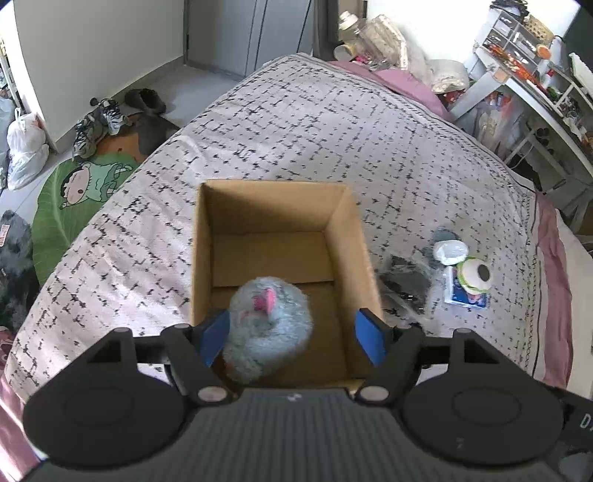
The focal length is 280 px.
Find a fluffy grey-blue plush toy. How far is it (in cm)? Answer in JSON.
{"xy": [270, 317], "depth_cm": 24.2}
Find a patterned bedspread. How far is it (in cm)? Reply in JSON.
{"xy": [303, 118], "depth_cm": 47.6}
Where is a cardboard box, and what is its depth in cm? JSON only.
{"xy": [299, 233], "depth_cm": 35.2}
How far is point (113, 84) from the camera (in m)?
0.975
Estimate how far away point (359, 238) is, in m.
0.261
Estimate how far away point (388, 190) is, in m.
0.423
